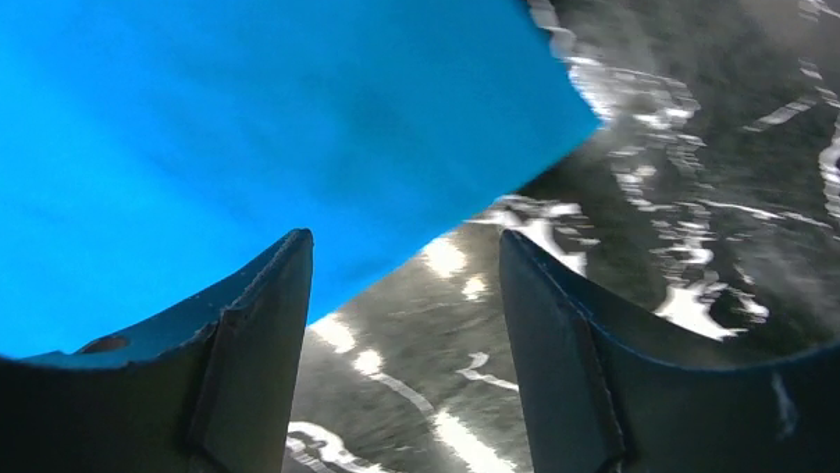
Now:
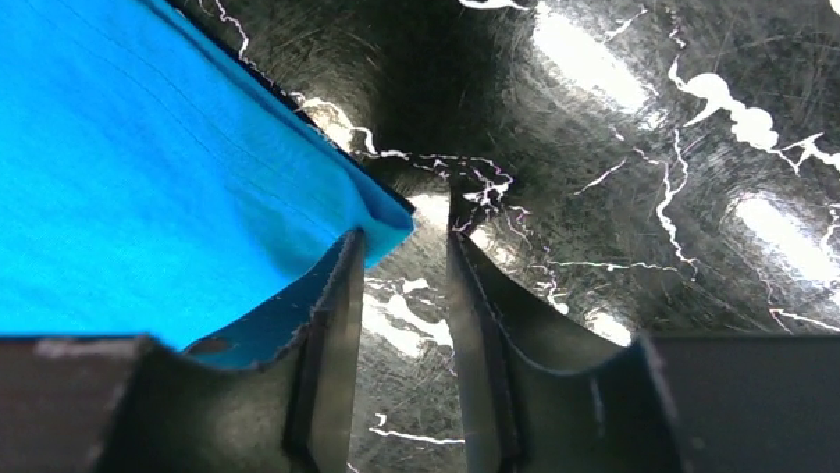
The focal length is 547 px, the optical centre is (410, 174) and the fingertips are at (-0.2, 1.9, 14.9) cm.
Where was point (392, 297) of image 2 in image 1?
[537, 220]
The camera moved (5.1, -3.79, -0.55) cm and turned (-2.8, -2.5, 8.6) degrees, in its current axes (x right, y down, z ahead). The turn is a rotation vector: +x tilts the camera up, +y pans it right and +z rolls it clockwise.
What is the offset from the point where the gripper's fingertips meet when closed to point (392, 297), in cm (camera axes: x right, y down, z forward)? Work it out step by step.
Same point in image 1: (537, 220)
Lens distortion: small
Without the rotation = (537, 220) rotated by (2.8, 2.5, -8.6) degrees = (566, 172)
Disparity in x = 566 - 392 = 174 px
Pixels from centre = 566 - 410 = 156 px
Depth = (focal length * move right - pixels from centre * move ahead) / disparity = (547 * 5.1 - 156 * (-0.55)) / 174 = (2789.7 - (-85.8)) / 174 = 2875.5 / 174 = 16.5 cm
Right of the camera = (x - centre x) * depth / focal length = (392 - 410) * 16.5 / 547 = -0.5 cm
Down from the camera = (y - centre y) * depth / focal length = (297 - 174) * 16.5 / 547 = 3.7 cm
From the fingertips = (right, down, depth) - fingertips = (-0.5, 3.7, 16.5) - (-0.2, 1.9, 14.9) = (-0.3, 1.8, 1.6) cm
Would the fingertips close on that exact spot? no
